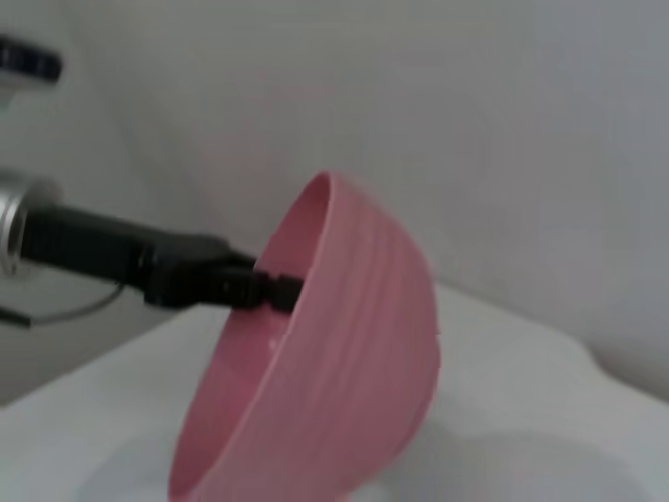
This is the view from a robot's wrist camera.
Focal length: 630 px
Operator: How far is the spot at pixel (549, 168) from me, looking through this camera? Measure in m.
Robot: Along the camera's viewing axis, the spot at pixel (549, 168) is 0.455 m out.
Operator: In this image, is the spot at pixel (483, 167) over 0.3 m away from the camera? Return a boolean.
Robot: true
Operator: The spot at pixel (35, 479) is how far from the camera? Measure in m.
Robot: The estimated depth of the spot at pixel (35, 479) from the camera is 0.519 m.
